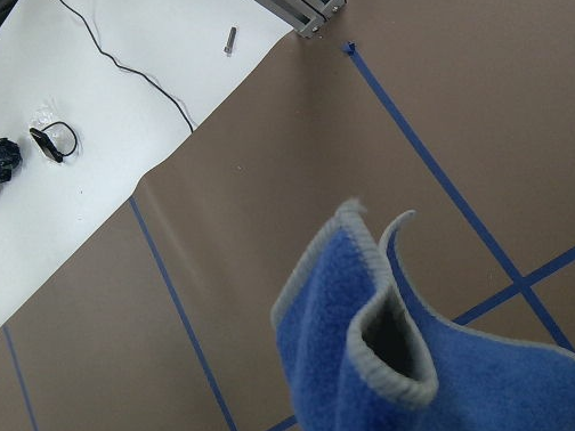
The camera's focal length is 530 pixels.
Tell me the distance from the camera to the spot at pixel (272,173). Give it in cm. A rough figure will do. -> The camera is 67 centimeters from the spot at pixel (272,173).
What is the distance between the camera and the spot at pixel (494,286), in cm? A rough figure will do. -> It's 52 centimeters away.
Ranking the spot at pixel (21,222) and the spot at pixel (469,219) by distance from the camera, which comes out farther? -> The more distant is the spot at pixel (21,222).
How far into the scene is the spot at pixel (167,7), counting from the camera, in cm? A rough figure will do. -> Approximately 94 centimeters.
